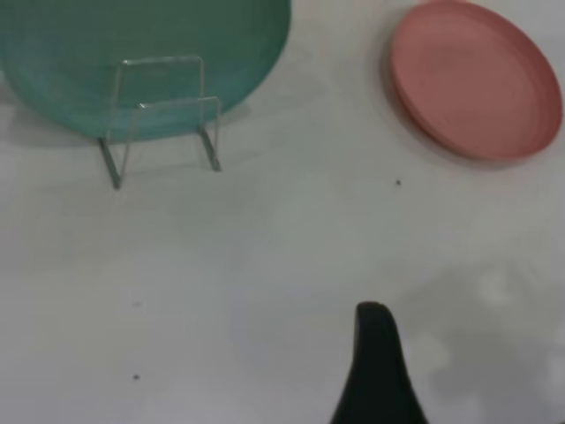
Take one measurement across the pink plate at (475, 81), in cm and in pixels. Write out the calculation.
Physical span ~ 20.3 cm
Edge pixels: (403, 19), (546, 145)
Span in pixels = sqrt((546 - 403)**2 + (145 - 19)**2) = 191 px
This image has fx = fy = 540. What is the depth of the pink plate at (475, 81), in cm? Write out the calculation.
Distance from the camera = focal length * physical span / span in pixels = 540 * 20.3 / 191 = 57.4 cm
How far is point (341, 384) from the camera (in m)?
0.423
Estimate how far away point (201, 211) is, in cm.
45.0
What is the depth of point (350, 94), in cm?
54.6
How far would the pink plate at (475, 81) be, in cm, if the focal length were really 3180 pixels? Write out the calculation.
Distance from the camera = focal length * physical span / span in pixels = 3180 * 20.3 / 191 = 338.0 cm
